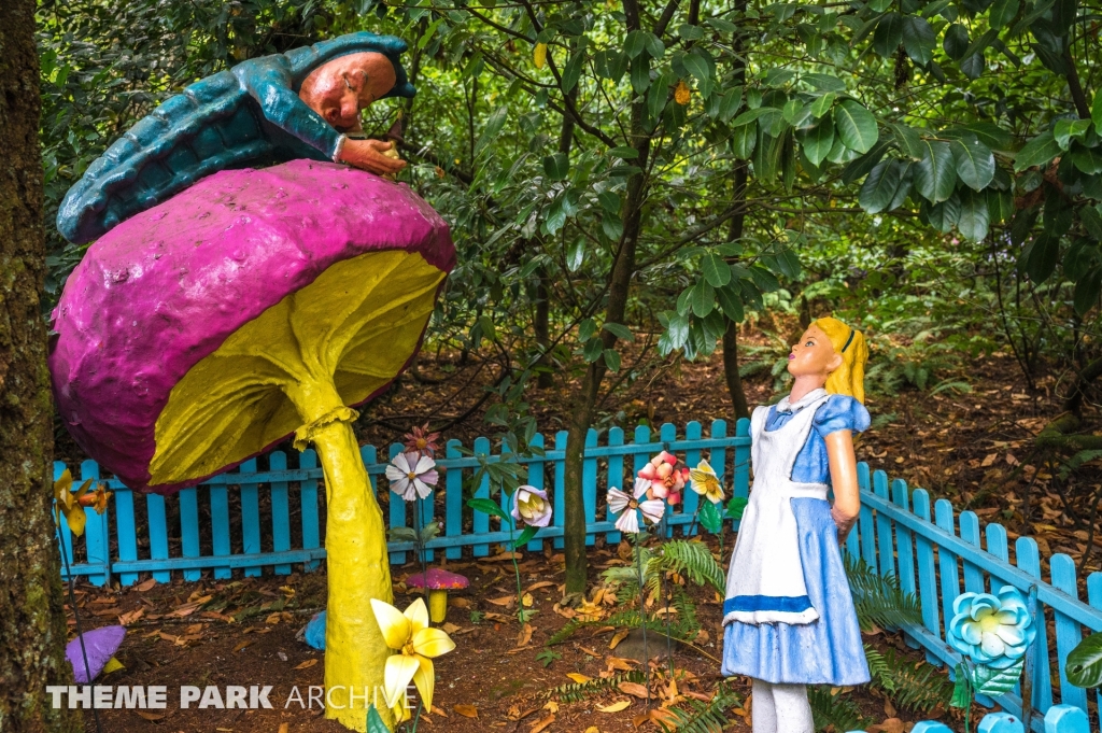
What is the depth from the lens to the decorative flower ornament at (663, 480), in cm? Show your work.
Edges: (666, 450), (648, 498)
Actual span across the line of sight: about 19.4 cm
Span in the image = sqrt((666 - 648)^2 + (498 - 450)^2) = 51 px
Focal length: about 890 px
Distance = focal length * actual span / span in the image = 890 * 19.4 / 51 = 338.5 cm
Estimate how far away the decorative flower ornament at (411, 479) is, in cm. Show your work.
Edges: (385, 475), (438, 475)
Actual span across the line of sight: about 23.2 cm
Span in the image = 438 - 385 = 53 px
Distance = focal length * actual span / span in the image = 890 * 23.2 / 53 = 389.6 cm
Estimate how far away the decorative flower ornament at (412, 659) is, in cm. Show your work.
Edges: (379, 599), (397, 722)
Actual span across the line of sight: about 27.6 cm
Span in the image = sqrt((397 - 379)^2 + (722 - 599)^2) = 124 px
Distance = focal length * actual span / span in the image = 890 * 27.6 / 124 = 198.1 cm
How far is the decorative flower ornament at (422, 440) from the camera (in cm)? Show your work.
Edges: (403, 436), (439, 436)
Actual span across the line of sight: about 16.1 cm
Span in the image = 439 - 403 = 36 px
Distance = focal length * actual span / span in the image = 890 * 16.1 / 36 = 398.0 cm
